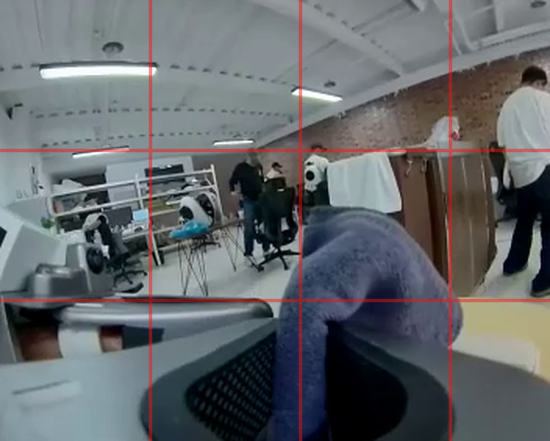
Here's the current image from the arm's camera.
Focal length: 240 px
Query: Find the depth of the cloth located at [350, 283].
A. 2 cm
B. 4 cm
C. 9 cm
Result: C.
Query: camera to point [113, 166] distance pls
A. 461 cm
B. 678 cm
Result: A.
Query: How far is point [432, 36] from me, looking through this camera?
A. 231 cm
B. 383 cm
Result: A.
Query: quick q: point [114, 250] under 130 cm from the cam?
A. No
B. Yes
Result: A.
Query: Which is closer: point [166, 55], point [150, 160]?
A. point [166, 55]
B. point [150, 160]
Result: A.
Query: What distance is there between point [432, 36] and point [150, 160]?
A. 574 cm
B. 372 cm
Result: A.
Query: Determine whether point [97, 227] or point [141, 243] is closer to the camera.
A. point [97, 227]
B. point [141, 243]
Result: A.
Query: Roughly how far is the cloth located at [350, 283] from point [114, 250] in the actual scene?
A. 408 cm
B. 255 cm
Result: A.
